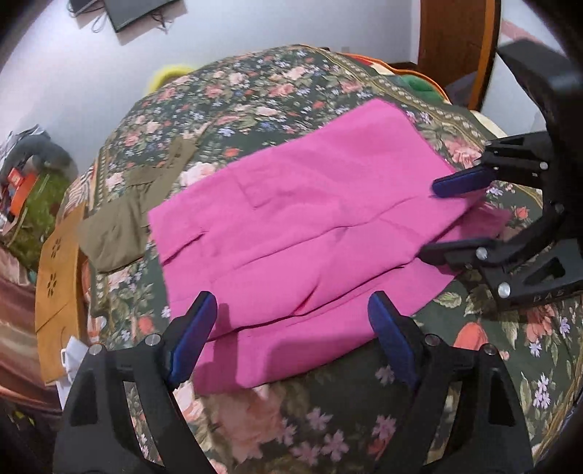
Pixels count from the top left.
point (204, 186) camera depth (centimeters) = 19.9
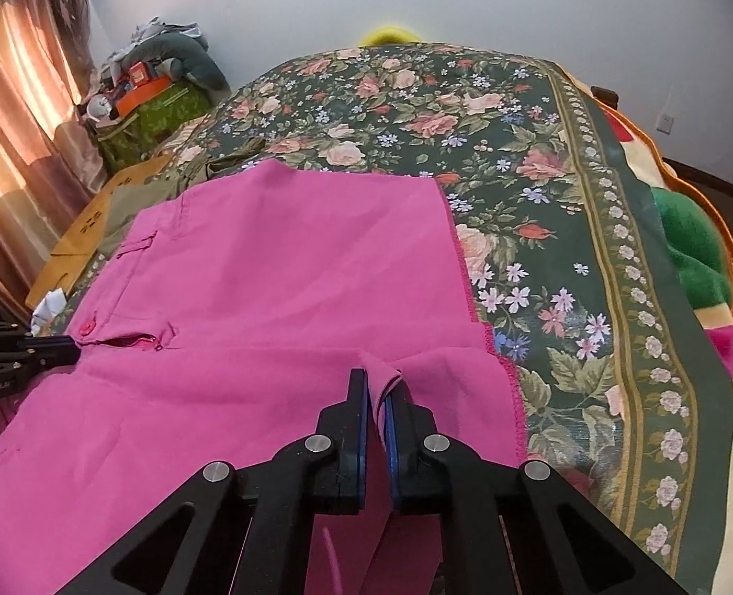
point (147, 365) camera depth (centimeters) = 14.4
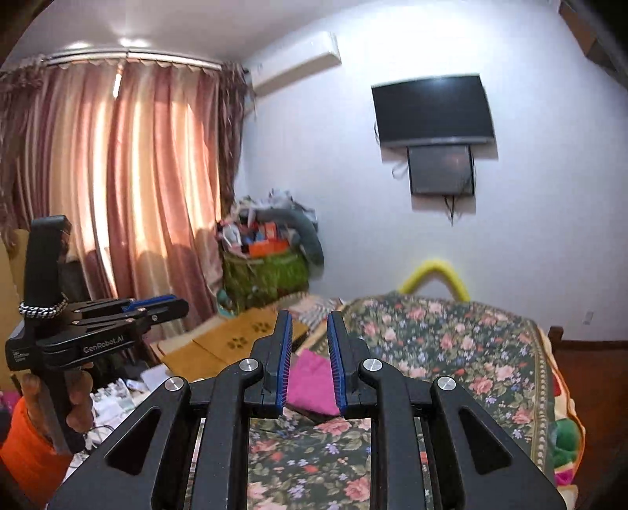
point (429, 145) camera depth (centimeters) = 116.7
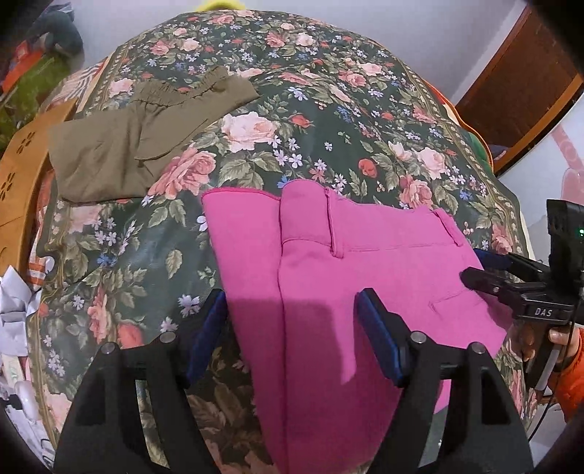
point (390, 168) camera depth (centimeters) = 24.7
